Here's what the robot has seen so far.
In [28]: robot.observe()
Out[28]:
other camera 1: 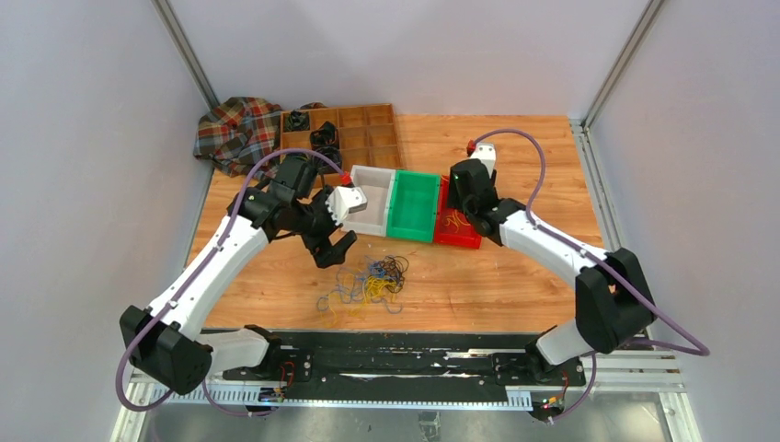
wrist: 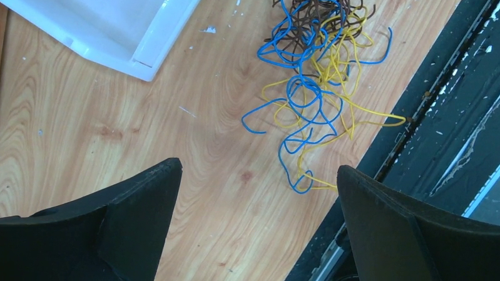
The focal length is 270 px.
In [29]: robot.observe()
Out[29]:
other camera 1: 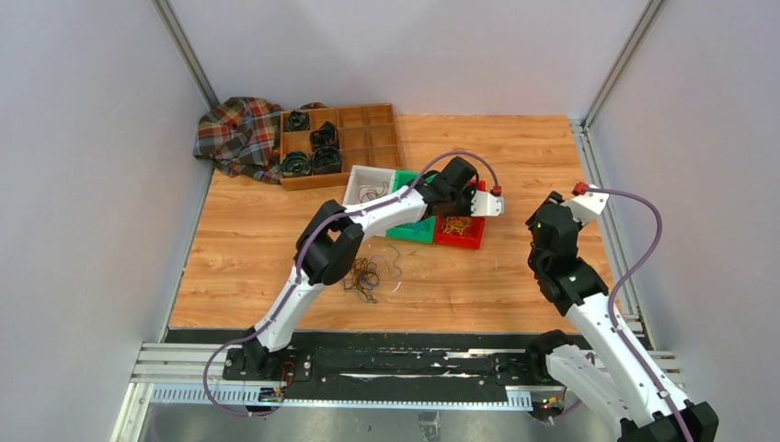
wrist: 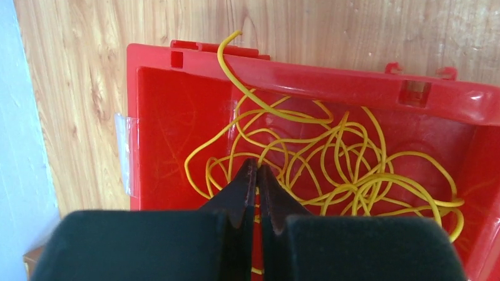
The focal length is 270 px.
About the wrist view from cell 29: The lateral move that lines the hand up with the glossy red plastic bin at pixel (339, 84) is 0.025 meters to the right.
